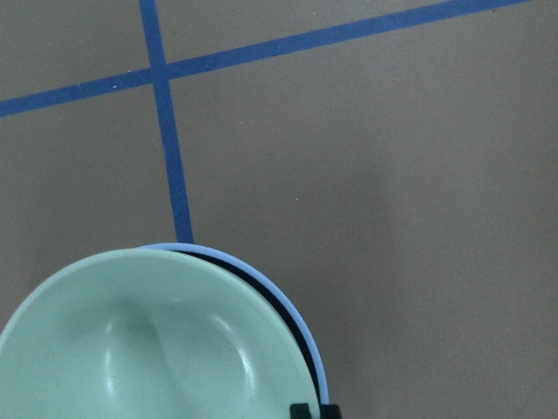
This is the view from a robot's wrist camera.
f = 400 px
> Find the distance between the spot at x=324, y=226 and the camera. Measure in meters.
0.229 m
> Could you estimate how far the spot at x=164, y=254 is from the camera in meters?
0.181 m
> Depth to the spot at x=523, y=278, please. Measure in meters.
0.218 m
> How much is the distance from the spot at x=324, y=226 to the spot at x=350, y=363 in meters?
0.077 m
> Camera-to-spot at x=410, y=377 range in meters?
0.219 m
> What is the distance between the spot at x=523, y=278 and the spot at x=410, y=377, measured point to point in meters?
0.082 m
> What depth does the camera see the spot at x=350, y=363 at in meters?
0.222 m
